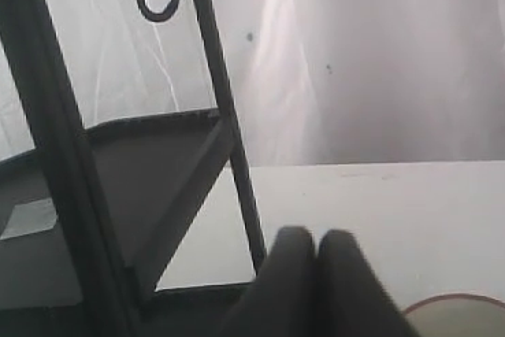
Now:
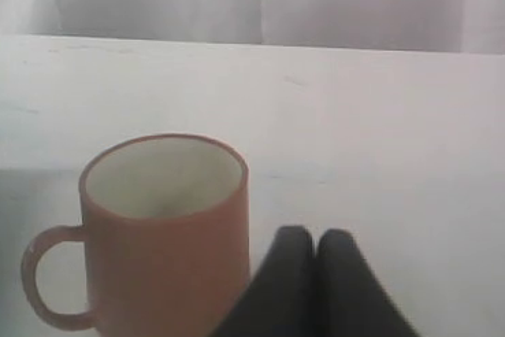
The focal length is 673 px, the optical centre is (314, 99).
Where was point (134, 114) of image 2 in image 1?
[405, 245]
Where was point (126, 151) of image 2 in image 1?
[418, 314]
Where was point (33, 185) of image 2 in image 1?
hidden
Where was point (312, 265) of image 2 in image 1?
on the gripper
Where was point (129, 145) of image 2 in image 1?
[420, 309]
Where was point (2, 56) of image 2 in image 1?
[284, 188]
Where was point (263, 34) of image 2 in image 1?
out of view
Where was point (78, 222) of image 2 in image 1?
out of view
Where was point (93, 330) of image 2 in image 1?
out of view
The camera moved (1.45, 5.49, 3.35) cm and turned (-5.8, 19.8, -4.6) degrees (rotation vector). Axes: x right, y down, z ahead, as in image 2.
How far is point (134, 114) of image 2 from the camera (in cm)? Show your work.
Same point in image 1: (405, 245)
Lens distortion: small
Corrected for the turn = (405, 245) rotated by (5.8, -19.8, 4.6) degrees = (161, 173)
Parallax in y = 173 - 114 = 59 px
Pixels from centre = 173 - 99 = 74 px
Depth = (focal length * move down - pixels from centre * move ahead) / parallax = (673 * 5.49 - 74 * 3.35) / 59 = (3694.77 - 247.9) / 59 = 3446.87 / 59 = 58.4 cm
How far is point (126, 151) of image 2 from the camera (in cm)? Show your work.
Same point in image 1: (418, 314)
Lens distortion: small
Corrected for the turn = (418, 314) rotated by (5.8, -19.8, 4.6) degrees = (169, 241)
Parallax in y = 241 - 151 = 90 px
Pixels from centre = 241 - 99 = 142 px
Depth = (focal length * move down - pixels from centre * move ahead) / parallax = (673 * 5.49 - 142 * 3.35) / 90 = (3694.77 - 475.7) / 90 = 3219.07 / 90 = 35.8 cm
